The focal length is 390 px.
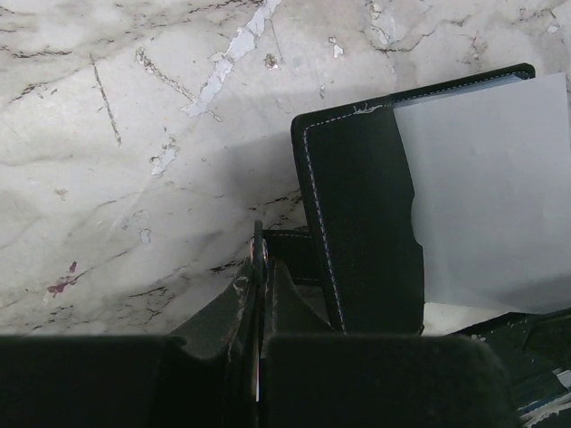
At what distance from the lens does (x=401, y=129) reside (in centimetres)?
16.7

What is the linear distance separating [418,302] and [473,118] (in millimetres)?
81

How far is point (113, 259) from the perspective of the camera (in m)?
0.149

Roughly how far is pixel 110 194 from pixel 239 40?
77 millimetres

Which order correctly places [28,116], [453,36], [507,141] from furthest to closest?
[453,36] → [507,141] → [28,116]

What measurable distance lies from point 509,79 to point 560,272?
8.8cm

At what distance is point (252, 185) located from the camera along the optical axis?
16.3cm

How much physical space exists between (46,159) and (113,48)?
46mm

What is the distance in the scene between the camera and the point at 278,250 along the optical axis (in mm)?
155

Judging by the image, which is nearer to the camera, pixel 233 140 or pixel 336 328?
pixel 336 328

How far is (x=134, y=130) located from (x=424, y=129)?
0.381 feet

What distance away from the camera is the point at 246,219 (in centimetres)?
16.4

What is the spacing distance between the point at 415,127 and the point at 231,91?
0.078 metres

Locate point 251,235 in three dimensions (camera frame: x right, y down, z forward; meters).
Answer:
(-0.015, 0.009, 0.166)

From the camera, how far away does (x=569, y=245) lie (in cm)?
15.6

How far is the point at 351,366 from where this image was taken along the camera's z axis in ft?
0.106

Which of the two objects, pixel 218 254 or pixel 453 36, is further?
pixel 453 36

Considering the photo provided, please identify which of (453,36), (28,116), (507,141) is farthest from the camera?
(453,36)

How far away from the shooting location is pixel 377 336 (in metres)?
0.035

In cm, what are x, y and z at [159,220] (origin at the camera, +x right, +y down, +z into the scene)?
(-4.9, 0.2, 15.3)

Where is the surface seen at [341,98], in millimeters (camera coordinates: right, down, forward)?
(24, -50, 171)

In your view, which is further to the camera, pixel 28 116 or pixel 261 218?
pixel 261 218

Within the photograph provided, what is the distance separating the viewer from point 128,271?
0.151 m
